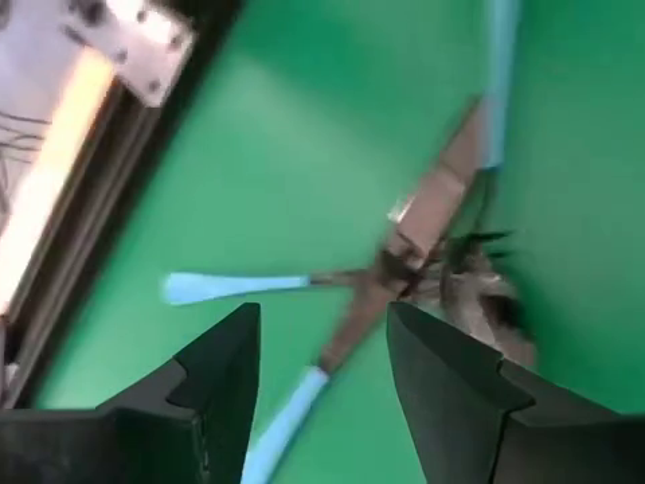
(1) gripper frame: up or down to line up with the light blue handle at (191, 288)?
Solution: down
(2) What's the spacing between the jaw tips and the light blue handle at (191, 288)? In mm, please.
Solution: 167 mm
